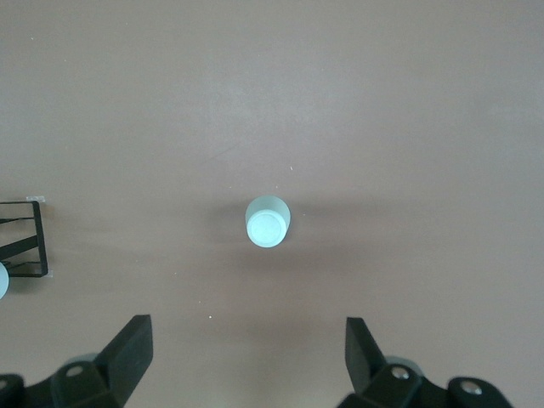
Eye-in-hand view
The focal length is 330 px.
[request] Give the two-axis move, ignoring depth, that centers the gripper on the light blue cup at (267, 212).
[reply] right by 4 mm, up by 14 mm
[request] Teleop check — nudging the hand 100 mm forward, would it still be short of the light blue cup at (267, 212)? Return a boolean.
[reply] true
